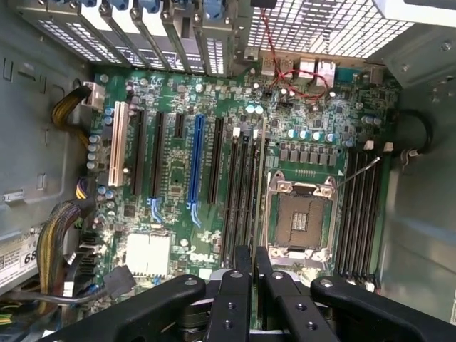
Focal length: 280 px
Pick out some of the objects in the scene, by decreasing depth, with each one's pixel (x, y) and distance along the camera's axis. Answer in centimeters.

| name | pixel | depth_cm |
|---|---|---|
| green motherboard | [187, 170] | 29.7 |
| red wire | [281, 76] | 25.7 |
| black cable connector | [120, 281] | 24.4 |
| black cable connector | [87, 206] | 23.6 |
| black yellow cable bundle | [61, 111] | 22.5 |
| black yellow cable bundle | [50, 261] | 21.9 |

